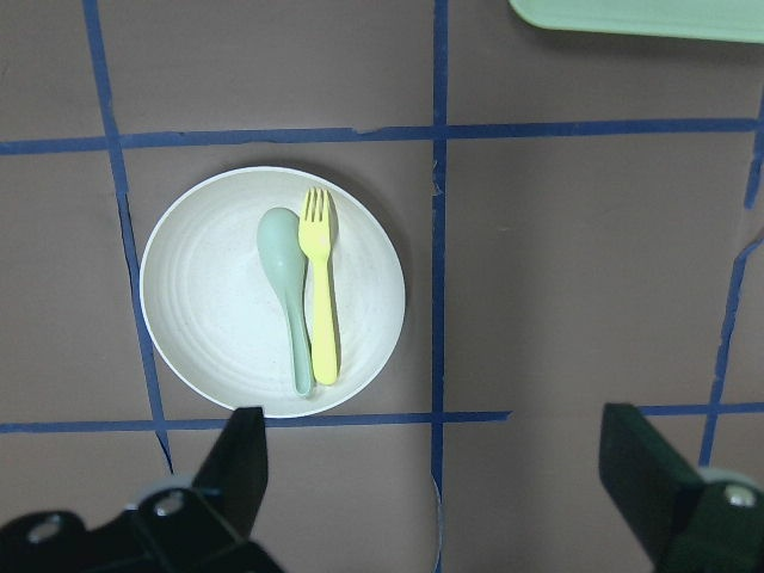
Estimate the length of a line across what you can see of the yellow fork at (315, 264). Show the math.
Real span ≈ 15.4 cm
Opposite edges: (312, 189), (322, 382)
Apparent span = √((322 - 312)² + (382 - 189)²) = 193 px
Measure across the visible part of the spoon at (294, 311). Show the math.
Real span ≈ 14.7 cm
Opposite edges: (273, 209), (310, 389)
Apparent span = √((310 - 273)² + (389 - 209)²) = 184 px
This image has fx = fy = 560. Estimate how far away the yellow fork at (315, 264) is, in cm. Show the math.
Distance = focal length · real span / apparent span = 560 · 15.4 / 193 = 44.7 cm
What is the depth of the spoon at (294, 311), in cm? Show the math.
Distance = focal length · real span / apparent span = 560 · 14.7 / 184 = 44.7 cm
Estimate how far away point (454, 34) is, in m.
0.393
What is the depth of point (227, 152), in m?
0.417
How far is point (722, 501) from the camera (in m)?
0.098
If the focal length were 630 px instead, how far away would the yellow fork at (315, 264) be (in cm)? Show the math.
Distance = focal length · real span / apparent span = 630 · 15.4 / 193 = 50.3 cm
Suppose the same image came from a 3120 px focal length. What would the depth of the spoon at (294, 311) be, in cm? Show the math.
Distance = focal length · real span / apparent span = 3120 · 14.7 / 184 = 249.3 cm
